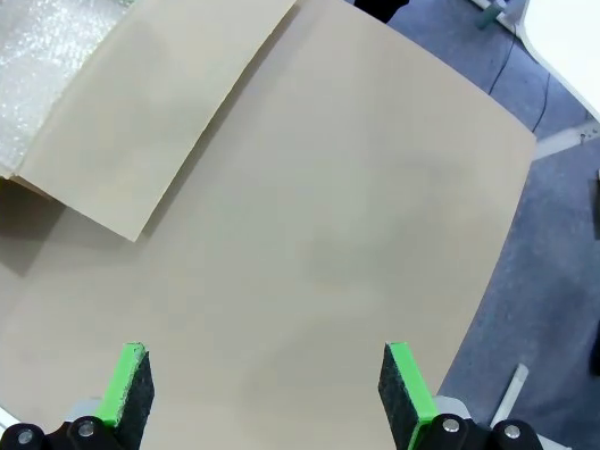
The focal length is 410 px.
Input: From where this photo was taken, how far away is the bubble wrap seen at 0,60 in centimetres? No need to be exact.
Output: 36
Input: What's the 3D distance the spot at 243,173 to the bubble wrap seen at 0,60 in centimetres? No need to be exact.
Output: 33
Input: depth of the spot at 211,230
Give it in centimetres. No need to be exact.
Output: 39
Input: Could you estimate how far the spot at 248,140 is from the camera in centimetres? No need to be exact.
Output: 41
Input: The spot at 449,391 or the spot at 350,284, which one's closer?
Output: spot at 350,284
Input: How far is the spot at 211,230 from the spot at 480,298 in centimetres? No need to be exact.
Output: 30
